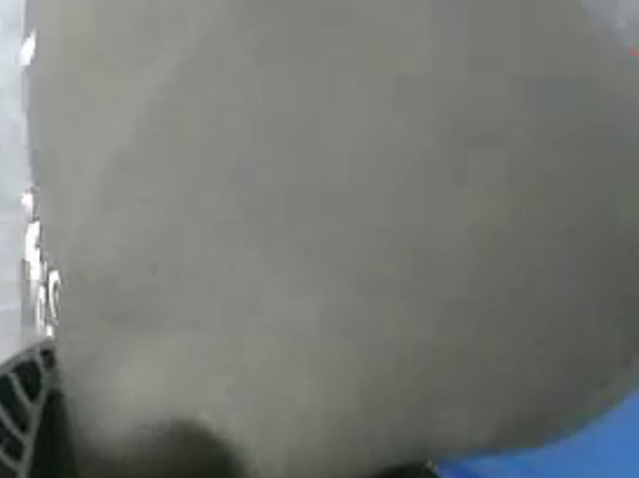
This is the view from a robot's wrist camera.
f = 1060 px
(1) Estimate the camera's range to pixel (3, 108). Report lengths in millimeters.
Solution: 314 mm
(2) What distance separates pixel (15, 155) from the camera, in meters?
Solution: 0.312 m
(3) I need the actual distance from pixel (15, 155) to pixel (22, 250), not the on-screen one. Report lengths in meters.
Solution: 0.030 m
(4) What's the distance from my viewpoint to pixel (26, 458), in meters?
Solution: 0.106 m
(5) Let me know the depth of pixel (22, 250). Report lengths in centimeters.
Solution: 30.5 cm
